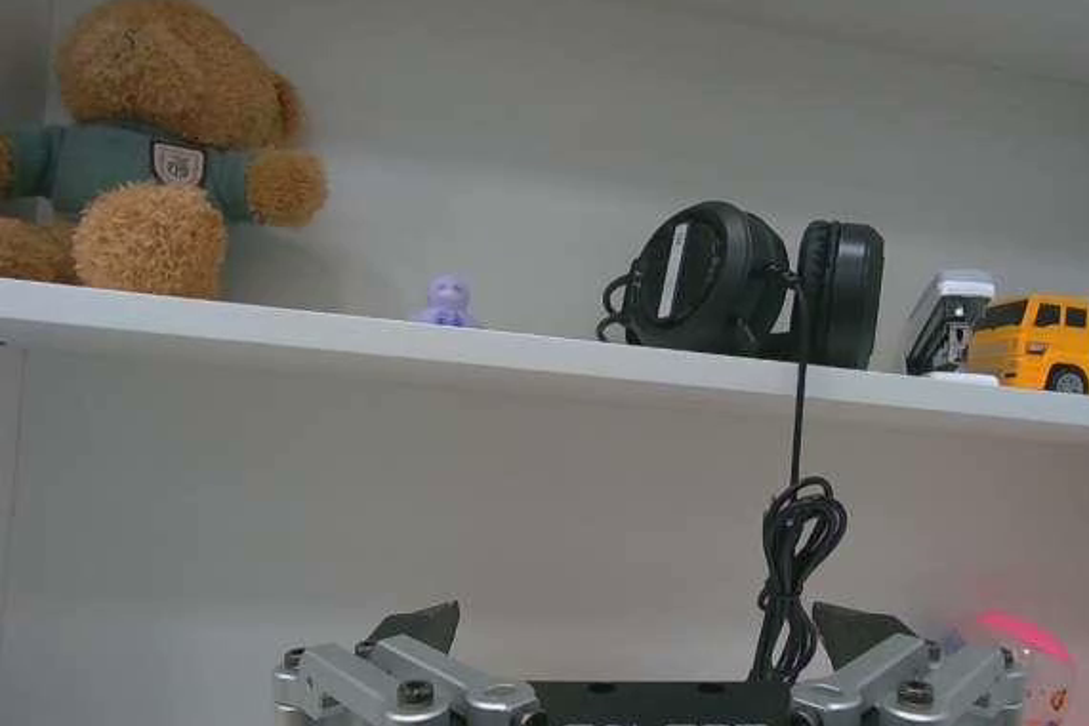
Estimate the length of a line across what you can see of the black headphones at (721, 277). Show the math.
Physical size: about 15.0 cm
Edges: (631, 267), (878, 296)
Size in the image = sqrt((878 - 631)^2 + (296 - 267)^2) = 249 px
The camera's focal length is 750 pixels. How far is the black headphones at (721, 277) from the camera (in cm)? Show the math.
Depth = focal length * physical size / size in the image = 750 * 15.0 / 249 = 45.2 cm
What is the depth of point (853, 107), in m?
0.66
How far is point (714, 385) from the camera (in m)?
0.40
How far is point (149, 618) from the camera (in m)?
0.57
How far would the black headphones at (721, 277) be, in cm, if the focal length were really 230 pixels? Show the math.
Depth = focal length * physical size / size in the image = 230 * 15.0 / 249 = 13.9 cm
